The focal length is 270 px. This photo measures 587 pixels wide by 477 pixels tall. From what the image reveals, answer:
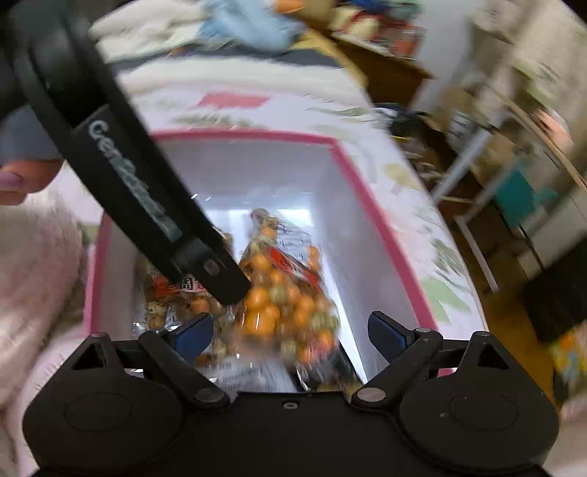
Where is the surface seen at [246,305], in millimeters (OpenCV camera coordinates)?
(-33, 38, 209)

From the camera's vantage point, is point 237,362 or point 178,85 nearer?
point 237,362

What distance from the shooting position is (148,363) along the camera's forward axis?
0.074 metres

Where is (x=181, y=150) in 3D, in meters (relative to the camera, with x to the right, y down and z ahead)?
(-0.100, -0.098, 0.228)

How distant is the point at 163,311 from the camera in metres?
0.208

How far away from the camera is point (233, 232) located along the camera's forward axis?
29.7cm

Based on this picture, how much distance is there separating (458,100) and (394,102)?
0.561 m

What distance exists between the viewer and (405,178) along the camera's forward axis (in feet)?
1.458

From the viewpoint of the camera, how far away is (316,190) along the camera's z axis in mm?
311

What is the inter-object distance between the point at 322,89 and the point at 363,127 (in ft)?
0.574

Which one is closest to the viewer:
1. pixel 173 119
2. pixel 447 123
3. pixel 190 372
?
pixel 190 372

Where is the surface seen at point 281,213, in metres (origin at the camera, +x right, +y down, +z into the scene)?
(-0.010, -0.052, 0.331)

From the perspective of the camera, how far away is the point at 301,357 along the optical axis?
0.198 metres

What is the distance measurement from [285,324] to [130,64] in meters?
0.776

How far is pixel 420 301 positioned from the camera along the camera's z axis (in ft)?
0.574

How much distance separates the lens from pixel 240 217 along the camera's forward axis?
31.0 centimetres

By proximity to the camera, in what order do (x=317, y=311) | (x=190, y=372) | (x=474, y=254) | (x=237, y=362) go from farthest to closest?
(x=474, y=254) → (x=317, y=311) → (x=237, y=362) → (x=190, y=372)

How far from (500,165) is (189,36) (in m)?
1.341

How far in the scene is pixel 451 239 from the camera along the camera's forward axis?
1.301ft

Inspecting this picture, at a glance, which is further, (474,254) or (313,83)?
(474,254)

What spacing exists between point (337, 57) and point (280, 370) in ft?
3.247

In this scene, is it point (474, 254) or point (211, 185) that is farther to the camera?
point (474, 254)

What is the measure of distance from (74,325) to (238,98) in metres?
0.489
